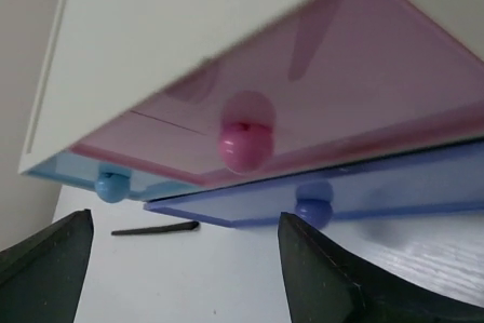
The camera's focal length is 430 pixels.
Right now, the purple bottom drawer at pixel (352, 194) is 3.3 in from the gripper tips.
